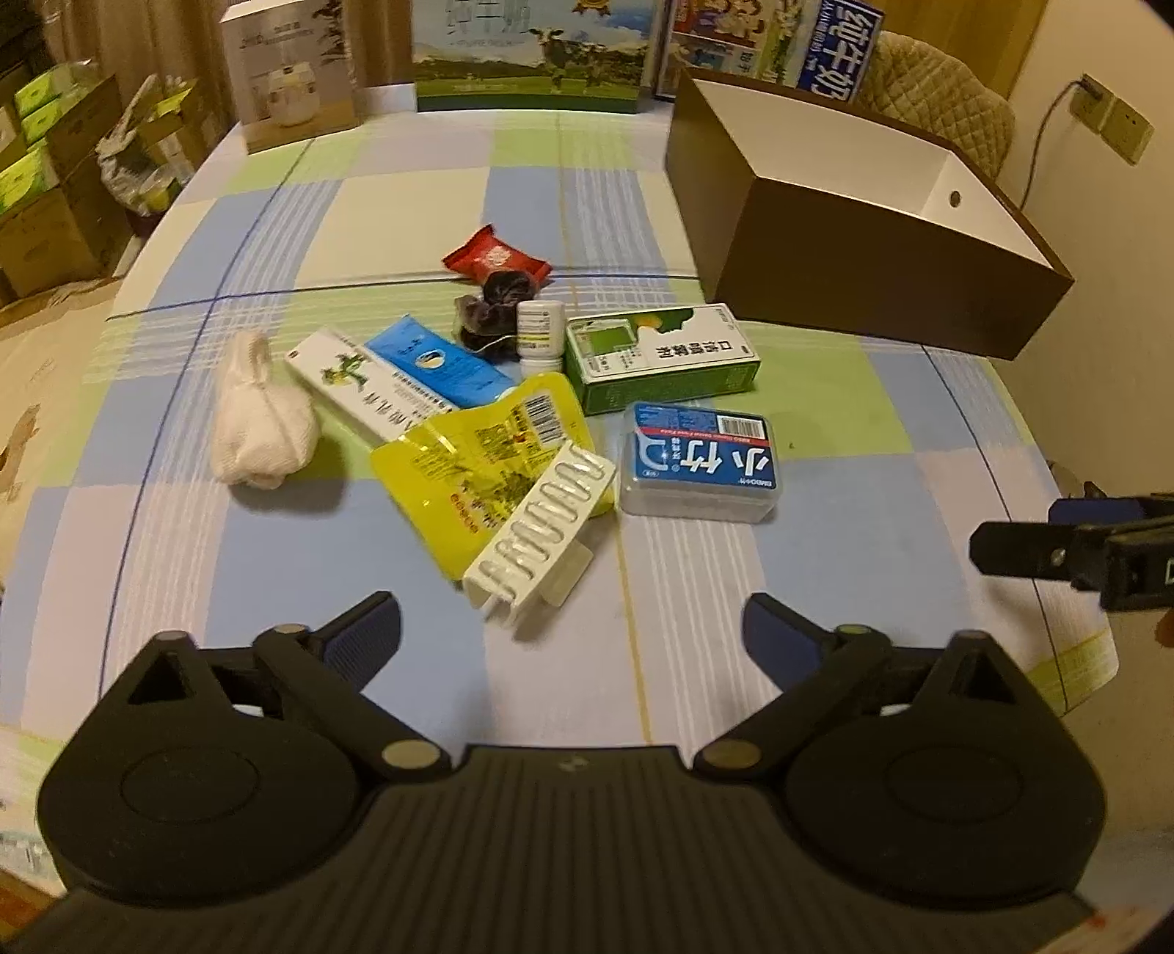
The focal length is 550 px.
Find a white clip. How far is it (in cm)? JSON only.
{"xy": [532, 558], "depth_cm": 22.5}
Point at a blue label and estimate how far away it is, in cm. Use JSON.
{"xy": [690, 445], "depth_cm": 27.8}
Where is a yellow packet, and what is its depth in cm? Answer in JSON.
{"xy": [458, 472], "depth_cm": 25.8}
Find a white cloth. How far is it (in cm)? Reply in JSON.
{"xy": [263, 425], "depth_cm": 23.2}
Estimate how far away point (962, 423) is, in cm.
35.5
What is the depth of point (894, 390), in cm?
36.4
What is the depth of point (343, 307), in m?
0.358
